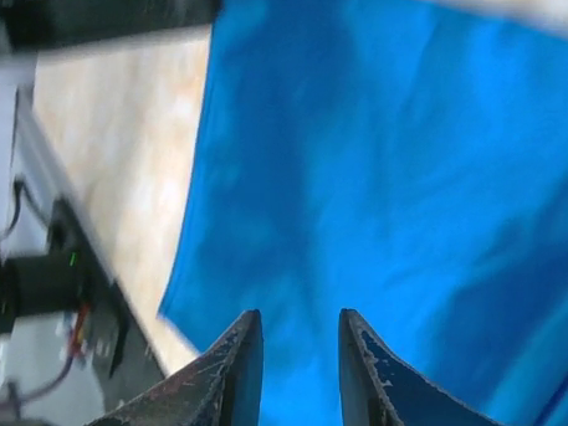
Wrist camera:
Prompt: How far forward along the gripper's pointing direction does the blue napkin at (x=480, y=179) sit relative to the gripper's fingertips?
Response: The blue napkin: 57 millimetres.

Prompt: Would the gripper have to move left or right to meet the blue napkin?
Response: From what I can see, right.

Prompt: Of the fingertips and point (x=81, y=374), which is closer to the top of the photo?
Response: The fingertips are nearer the top of the photo than point (x=81, y=374).

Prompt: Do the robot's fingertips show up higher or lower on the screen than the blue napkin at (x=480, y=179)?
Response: In the photo, the robot's fingertips appear lower than the blue napkin at (x=480, y=179).

